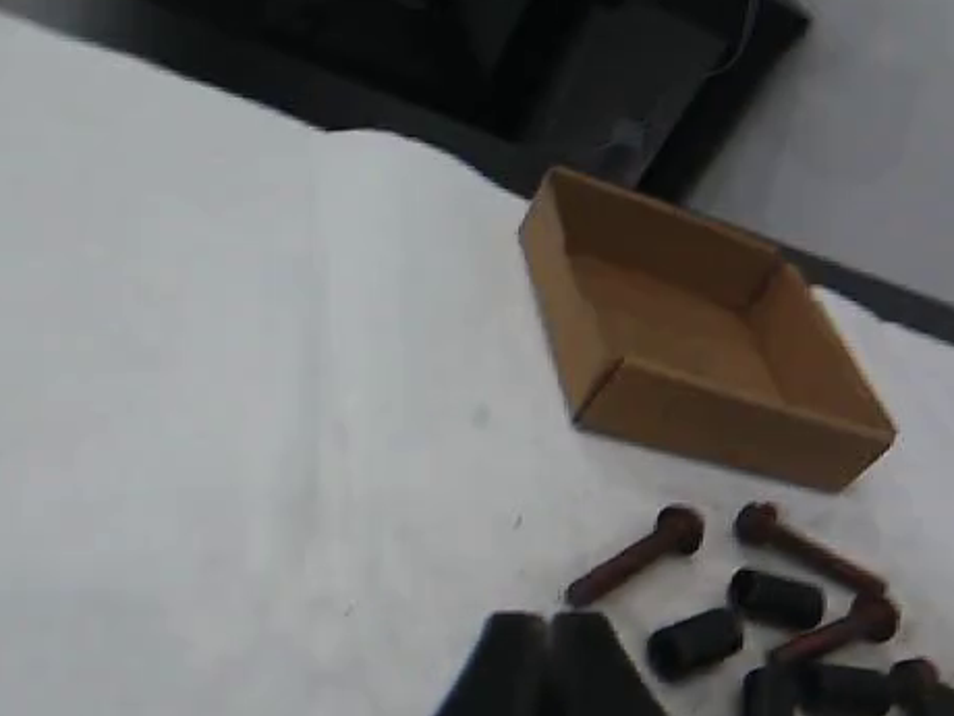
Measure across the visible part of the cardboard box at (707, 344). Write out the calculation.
Real span ≈ 17.4 cm
Endpoints: (536, 286), (877, 403)
Span in the image = √((877 − 536)² + (403 − 286)²) = 361 px
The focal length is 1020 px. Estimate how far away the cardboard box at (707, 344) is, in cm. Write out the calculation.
Distance from the camera = focal length × real span ÷ span in the image = 1020 × 17.4 ÷ 361 = 49.2 cm
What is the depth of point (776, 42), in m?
1.47
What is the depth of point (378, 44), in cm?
171.3
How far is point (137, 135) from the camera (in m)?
0.43
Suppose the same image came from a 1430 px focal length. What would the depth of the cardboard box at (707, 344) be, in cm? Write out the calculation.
Distance from the camera = focal length × real span ÷ span in the image = 1430 × 17.4 ÷ 361 = 68.9 cm
